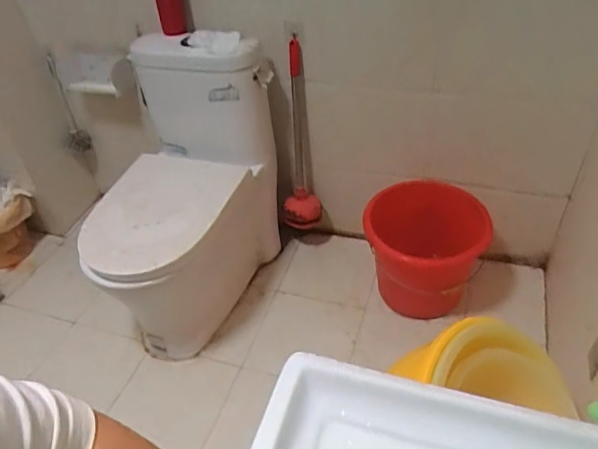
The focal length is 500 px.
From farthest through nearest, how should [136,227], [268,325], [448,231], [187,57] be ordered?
[268,325], [448,231], [136,227], [187,57]

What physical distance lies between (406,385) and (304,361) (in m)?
0.11

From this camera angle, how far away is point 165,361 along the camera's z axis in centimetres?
147.6

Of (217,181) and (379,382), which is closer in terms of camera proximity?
(379,382)

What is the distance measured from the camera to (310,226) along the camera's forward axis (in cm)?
179.6

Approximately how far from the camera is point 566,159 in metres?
1.38

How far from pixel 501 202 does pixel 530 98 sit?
0.29m

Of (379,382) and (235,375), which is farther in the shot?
(235,375)

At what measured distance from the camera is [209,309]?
1.41 metres

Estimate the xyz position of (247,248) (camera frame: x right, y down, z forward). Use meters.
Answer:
(-0.160, 0.073, 1.535)

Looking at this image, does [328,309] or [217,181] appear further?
[328,309]

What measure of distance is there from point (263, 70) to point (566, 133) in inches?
32.42

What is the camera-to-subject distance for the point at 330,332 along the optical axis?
1.45m

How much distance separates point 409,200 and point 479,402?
948 mm

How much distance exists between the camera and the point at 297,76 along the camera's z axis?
1408 millimetres

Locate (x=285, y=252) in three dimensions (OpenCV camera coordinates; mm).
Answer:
(-48, 103, 1793)

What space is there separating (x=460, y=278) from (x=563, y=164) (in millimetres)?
434

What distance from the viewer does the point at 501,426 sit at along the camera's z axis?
48.5 centimetres

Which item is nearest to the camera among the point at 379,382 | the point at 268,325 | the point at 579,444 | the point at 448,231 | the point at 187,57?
the point at 579,444

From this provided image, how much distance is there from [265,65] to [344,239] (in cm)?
76.0

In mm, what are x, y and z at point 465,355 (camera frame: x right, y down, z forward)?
(290, 228, 863)

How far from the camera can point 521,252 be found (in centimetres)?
149.3

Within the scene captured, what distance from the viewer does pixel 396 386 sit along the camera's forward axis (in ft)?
1.75
